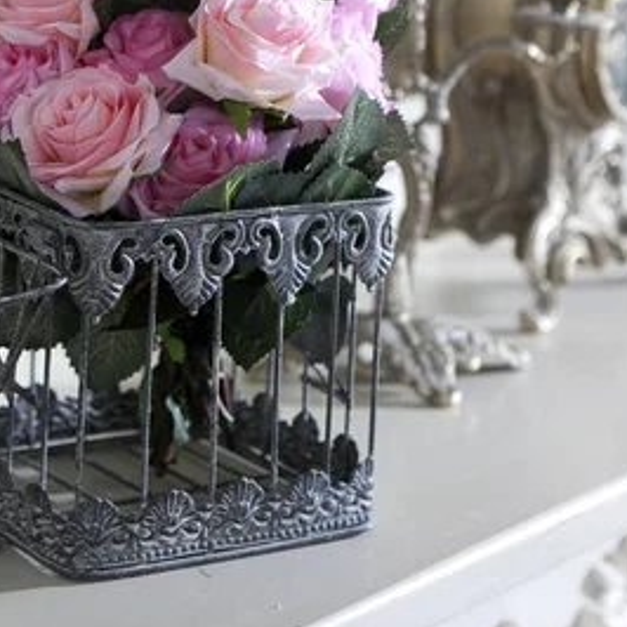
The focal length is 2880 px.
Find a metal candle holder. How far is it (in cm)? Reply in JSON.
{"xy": [427, 116], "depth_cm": 149.2}
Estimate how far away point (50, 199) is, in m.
1.202
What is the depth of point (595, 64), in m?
1.630
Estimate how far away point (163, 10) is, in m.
1.223
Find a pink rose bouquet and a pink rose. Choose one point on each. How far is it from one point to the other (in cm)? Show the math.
Pink rose bouquet: at (159, 88), depth: about 120.6 cm
Pink rose: at (260, 45), depth: about 117.7 cm
Gap across the image: about 4.5 cm
Depth gap = 120.6 - 117.7 = 2.9 cm
Distance = sqrt(gap across the image^2 + depth gap^2) = sqrt(4.5^2 + 2.9^2) = 5.4 cm
